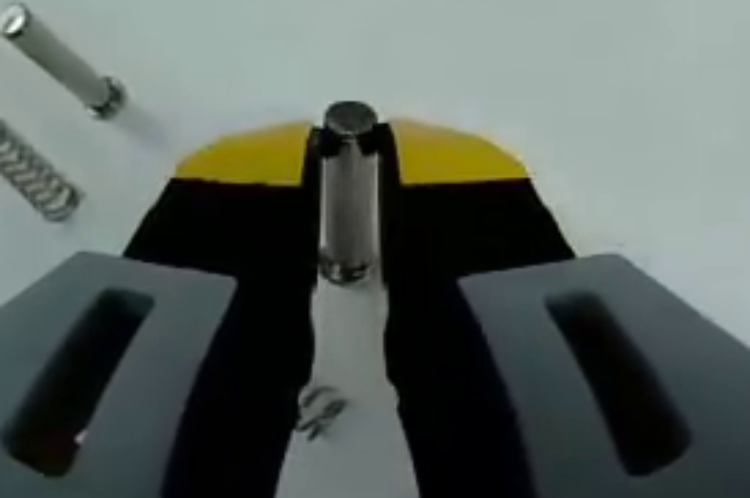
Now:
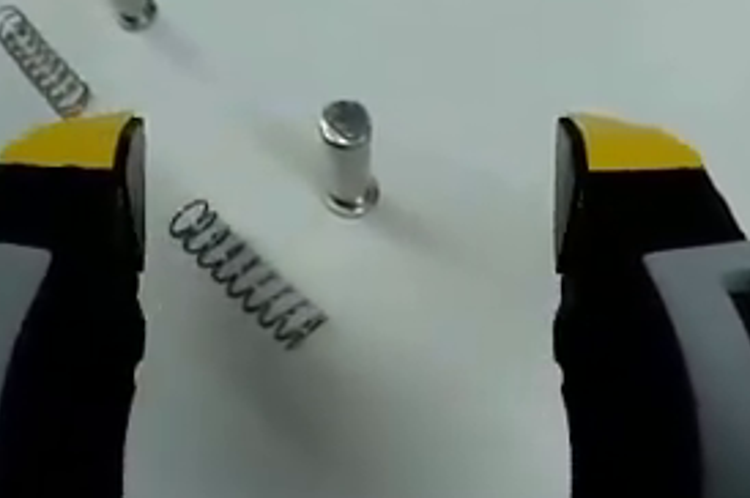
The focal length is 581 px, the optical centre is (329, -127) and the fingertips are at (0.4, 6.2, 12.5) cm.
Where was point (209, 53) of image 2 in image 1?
[185, 120]
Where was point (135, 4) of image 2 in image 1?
[98, 93]
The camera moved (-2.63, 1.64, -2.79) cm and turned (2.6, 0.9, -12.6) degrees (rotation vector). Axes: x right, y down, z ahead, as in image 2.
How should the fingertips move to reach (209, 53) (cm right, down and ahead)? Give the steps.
Match in image 1: (185, 120)
Lens distortion: too large to triangulate
Depth by eye ≈ 19.8 cm
Right of the camera ≈ -4.3 cm
Down from the camera ≈ 6.5 cm
Offset = (right, down, depth) - fingertips = (-4.3, 6.5, 19.8) - (0.4, 6.2, 12.5) = (-4.7, 0.3, 7.3) cm
Between the fingers? no
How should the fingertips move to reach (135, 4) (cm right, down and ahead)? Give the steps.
Match in image 1: (98, 93)
Lens distortion: too large to triangulate
Depth by eye ≈ 20.3 cm
Right of the camera ≈ -7.2 cm
Down from the camera ≈ 4.8 cm
Offset = (right, down, depth) - fingertips = (-7.2, 4.8, 20.3) - (0.4, 6.2, 12.5) = (-7.6, -1.4, 7.8) cm
Between the fingers? no
